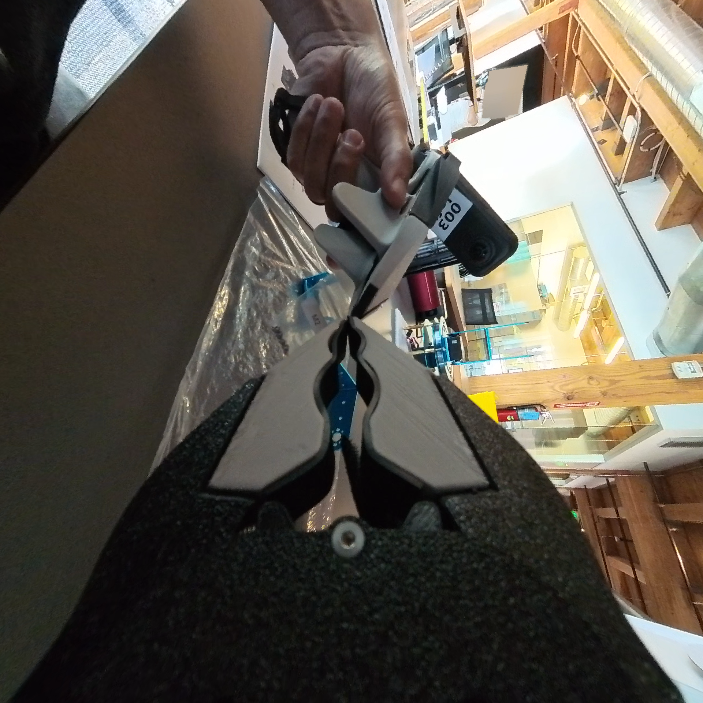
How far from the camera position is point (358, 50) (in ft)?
0.639

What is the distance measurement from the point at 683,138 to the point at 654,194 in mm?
1586

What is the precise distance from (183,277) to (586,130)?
725.0 cm

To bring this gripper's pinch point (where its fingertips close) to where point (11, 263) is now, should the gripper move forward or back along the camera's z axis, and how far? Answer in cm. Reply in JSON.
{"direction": "back", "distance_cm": 4.8}

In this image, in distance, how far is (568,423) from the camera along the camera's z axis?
3612 millimetres

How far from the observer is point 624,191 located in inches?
170.14

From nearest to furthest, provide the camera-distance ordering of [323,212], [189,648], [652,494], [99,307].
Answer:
[189,648] → [99,307] → [323,212] → [652,494]

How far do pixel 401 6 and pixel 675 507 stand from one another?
6825mm

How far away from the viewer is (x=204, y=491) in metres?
0.063

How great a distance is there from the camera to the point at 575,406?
2352 millimetres

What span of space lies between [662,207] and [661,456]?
3.445 meters

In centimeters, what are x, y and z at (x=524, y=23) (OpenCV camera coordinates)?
(278.4, -526.4, 473.6)

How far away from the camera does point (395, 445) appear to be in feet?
0.240

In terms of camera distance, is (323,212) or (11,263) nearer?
(11,263)

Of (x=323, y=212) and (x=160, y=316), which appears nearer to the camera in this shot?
(x=160, y=316)

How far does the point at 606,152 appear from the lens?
4737 mm

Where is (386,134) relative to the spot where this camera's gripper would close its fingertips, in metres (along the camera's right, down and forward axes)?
(0.023, -0.124, 0.036)

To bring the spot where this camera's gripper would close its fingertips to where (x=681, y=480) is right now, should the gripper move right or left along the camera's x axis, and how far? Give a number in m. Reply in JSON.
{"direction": "right", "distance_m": 5.086}

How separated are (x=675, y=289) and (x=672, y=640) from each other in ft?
11.349

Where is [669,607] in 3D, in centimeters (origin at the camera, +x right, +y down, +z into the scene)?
(465.5, 374.5, 431.2)

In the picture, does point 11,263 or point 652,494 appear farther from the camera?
point 652,494

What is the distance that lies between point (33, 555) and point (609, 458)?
6277mm

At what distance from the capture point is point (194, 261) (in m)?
0.171

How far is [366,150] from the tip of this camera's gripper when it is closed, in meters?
0.132

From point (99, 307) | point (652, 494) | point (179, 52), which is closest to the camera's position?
point (99, 307)

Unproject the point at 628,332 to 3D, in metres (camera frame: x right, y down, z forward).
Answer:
(3.400, -0.236, 3.625)

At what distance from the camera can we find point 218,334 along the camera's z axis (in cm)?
18.0
